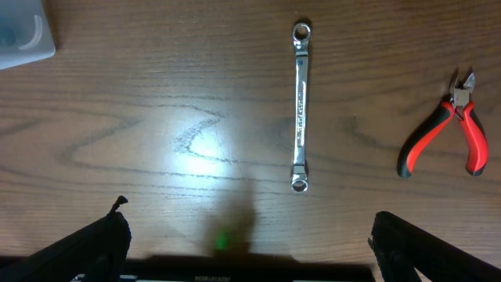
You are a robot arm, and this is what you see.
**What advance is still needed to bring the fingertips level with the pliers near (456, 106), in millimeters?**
Roughly 150 mm ahead of the tips.

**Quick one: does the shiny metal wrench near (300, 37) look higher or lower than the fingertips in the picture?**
In the picture, the shiny metal wrench near (300, 37) appears higher than the fingertips.

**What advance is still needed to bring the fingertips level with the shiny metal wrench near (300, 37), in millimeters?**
Roughly 165 mm ahead of the tips.

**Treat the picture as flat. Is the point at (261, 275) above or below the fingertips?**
In the picture, the point at (261, 275) is below the fingertips.

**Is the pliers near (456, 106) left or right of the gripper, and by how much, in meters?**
Close to 0.188 m to the right.

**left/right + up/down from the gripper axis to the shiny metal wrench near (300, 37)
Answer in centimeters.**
Shift 4.4 cm to the right and 6.0 cm up.

